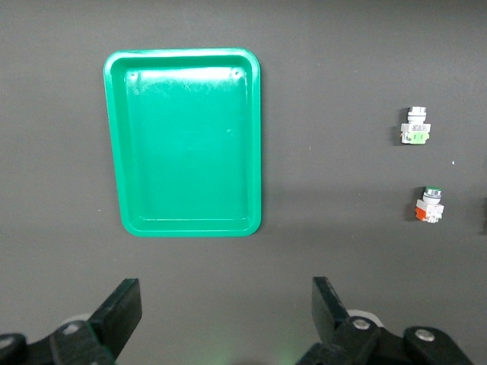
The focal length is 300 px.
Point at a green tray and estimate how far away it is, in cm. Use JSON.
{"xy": [183, 106], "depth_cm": 53.4}
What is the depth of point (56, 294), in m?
0.64
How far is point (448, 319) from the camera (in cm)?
62.9
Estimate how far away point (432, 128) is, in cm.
53.4
